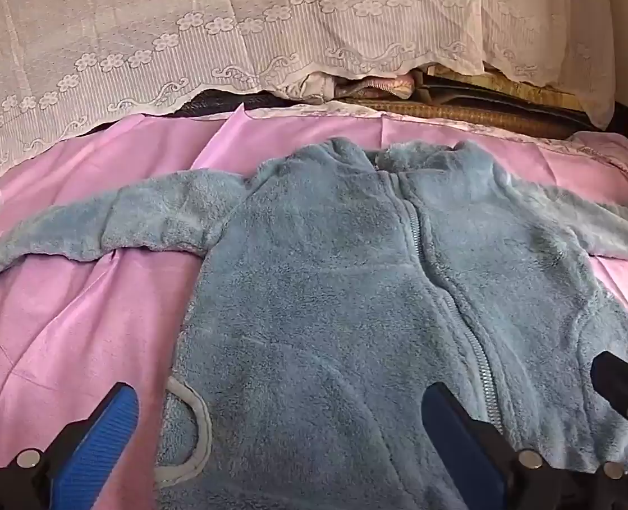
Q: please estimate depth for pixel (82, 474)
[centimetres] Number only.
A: 5.8
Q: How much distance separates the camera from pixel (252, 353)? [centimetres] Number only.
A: 18.3
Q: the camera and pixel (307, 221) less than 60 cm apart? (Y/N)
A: Y
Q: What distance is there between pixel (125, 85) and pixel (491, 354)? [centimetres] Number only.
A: 73.7
